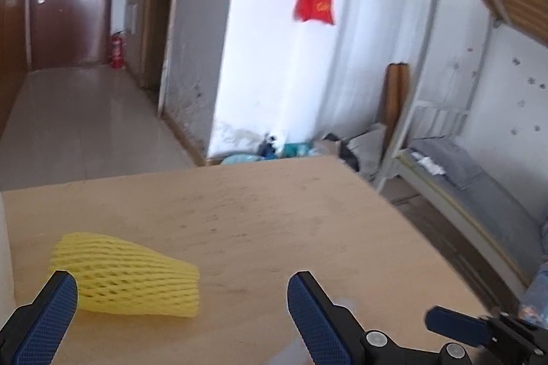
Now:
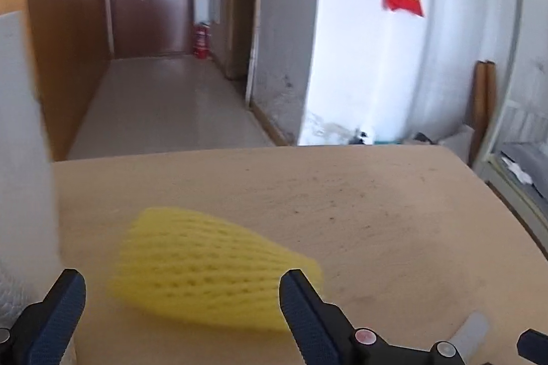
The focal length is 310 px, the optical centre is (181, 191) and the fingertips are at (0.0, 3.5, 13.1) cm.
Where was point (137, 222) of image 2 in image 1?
[59, 244]
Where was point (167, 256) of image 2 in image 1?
[81, 268]
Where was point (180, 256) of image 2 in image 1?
[90, 267]
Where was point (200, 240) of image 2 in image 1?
[104, 255]
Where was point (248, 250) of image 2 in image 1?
[139, 260]
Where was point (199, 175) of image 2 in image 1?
[106, 199]
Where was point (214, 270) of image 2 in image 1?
[115, 276]
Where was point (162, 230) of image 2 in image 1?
[77, 250]
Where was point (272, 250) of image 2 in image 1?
[159, 259]
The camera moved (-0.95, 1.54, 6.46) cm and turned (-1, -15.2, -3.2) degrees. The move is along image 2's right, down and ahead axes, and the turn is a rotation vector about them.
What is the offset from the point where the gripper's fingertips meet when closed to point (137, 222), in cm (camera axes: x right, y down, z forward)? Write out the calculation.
Match in image 1: (59, 244)
Lens distortion: too large to triangulate
Depth by eye ≈ 16.7 cm
Right of the camera = (x - centre x) · depth / focal length = (137 - 181) · 16.7 / 310 = -2.4 cm
Down from the camera = (y - centre y) · depth / focal length = (222 - 191) · 16.7 / 310 = 1.7 cm
Offset = (right, down, depth) - fingertips = (-2.4, 1.7, 16.7) - (0.0, 3.5, 13.1) = (-2.4, -1.8, 3.6) cm
Between the fingers? no
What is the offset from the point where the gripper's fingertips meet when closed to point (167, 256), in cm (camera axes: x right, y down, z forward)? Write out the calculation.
Match in image 1: (81, 268)
Lens distortion: small
Without the rotation = (81, 268) rotated by (1, 15.2, 3.2) degrees = (163, 255)
Shift in x = 163 - 167 = -4 px, too small to triangulate
Depth by eye ≈ 15.2 cm
Right of the camera = (x - centre x) · depth / focal length = (167 - 181) · 15.2 / 310 = -0.7 cm
Down from the camera = (y - centre y) · depth / focal length = (256 - 191) · 15.2 / 310 = 3.2 cm
Offset = (right, down, depth) - fingertips = (-0.7, 3.2, 15.2) - (0.0, 3.5, 13.1) = (-0.7, -0.3, 2.1) cm
Between the fingers? no
